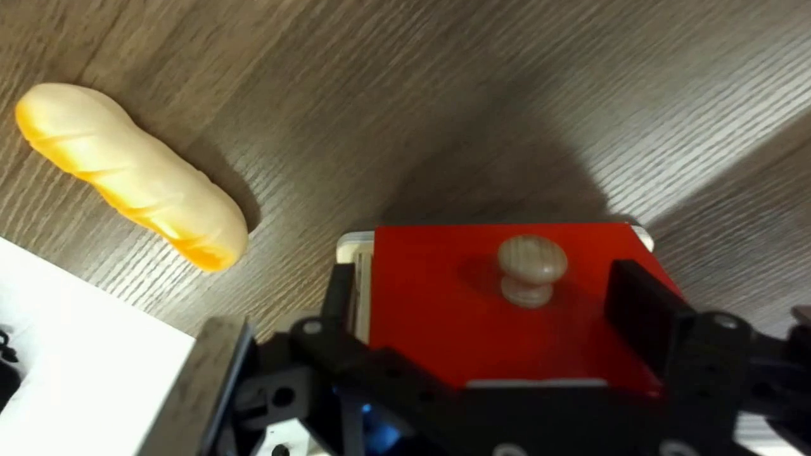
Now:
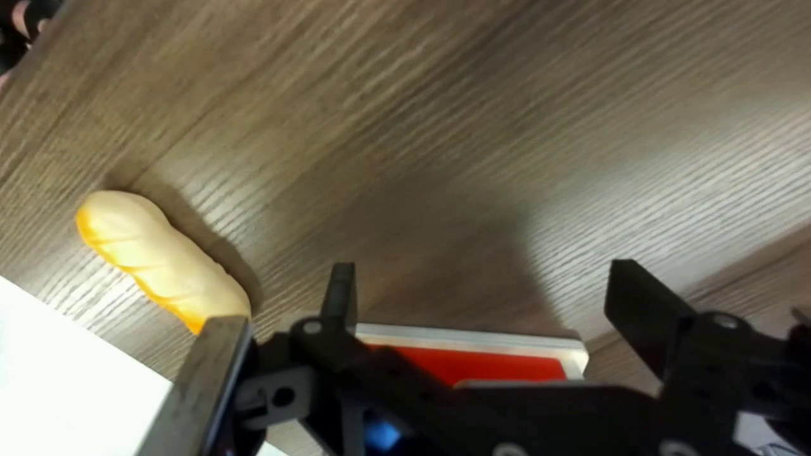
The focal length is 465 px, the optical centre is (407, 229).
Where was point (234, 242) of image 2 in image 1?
[214, 141]
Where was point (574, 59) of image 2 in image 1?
out of view
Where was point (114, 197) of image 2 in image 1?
[60, 89]
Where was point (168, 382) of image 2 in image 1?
[173, 330]
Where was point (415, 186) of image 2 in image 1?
[421, 36]
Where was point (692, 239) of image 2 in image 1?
[782, 69]
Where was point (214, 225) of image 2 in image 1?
[187, 122]
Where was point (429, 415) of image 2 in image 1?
on the gripper
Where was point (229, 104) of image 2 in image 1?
out of view
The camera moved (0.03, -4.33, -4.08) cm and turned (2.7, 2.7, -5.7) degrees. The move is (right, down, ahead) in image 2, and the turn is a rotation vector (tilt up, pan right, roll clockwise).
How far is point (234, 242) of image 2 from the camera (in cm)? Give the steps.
Same point in image 1: (214, 141)
Lens distortion: small
With the camera's turn undone = (214, 141) rotated by (-2.7, -2.7, 5.7) degrees = (198, 142)
Parallax in y = 142 - 242 = -100 px
Pixels from centre = 142 - 229 = -87 px
Depth = (focal length · move down - pixels from centre · move ahead) / parallax = (465 · (-4.33) - (-87) · (-4.08)) / (-100) = (-2013.45 - 354.96) / (-100) = -2368.41 / (-100) = 23.7 cm
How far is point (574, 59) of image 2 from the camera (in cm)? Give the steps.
Same point in image 1: out of view, so can't triangulate
Depth by eye ≈ 18.4 cm
